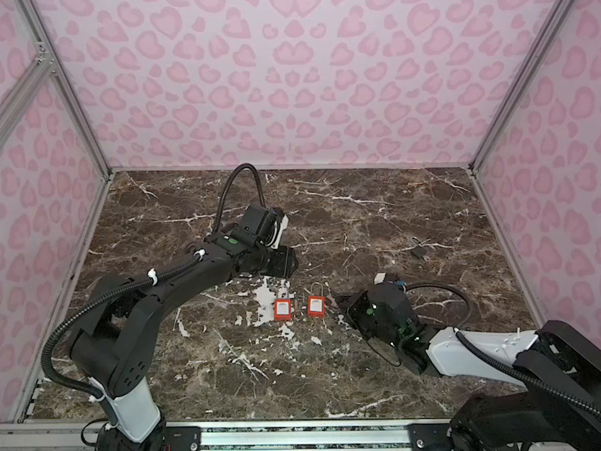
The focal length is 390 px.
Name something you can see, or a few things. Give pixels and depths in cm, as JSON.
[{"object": "aluminium base rail", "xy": [313, 450], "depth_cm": 75.9}]
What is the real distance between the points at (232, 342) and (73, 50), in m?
0.81
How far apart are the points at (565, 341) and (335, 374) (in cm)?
47.2
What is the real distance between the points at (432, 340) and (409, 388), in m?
0.24
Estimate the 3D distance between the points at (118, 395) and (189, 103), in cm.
79.7
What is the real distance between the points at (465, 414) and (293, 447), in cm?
32.4
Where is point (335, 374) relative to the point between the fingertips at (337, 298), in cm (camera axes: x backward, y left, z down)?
6.6, 1.7, 14.7
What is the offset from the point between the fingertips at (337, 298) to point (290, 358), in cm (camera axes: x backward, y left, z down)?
4.4, 11.1, 12.1
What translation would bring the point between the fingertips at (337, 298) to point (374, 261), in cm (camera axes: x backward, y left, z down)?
-11.1, -11.4, -6.8
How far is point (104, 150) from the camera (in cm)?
120.9
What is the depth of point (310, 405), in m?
0.80
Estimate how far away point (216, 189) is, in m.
1.18
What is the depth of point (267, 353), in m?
0.87
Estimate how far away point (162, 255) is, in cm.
103.4
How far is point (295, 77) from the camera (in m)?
1.03
